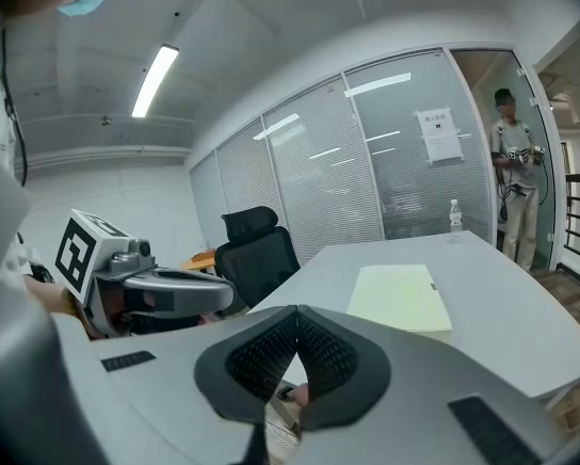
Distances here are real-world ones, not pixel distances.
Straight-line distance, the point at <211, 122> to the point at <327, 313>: 10.5 ft.
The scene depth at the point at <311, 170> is 5.3 ft.
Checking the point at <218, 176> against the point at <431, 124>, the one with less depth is the point at <431, 124>.
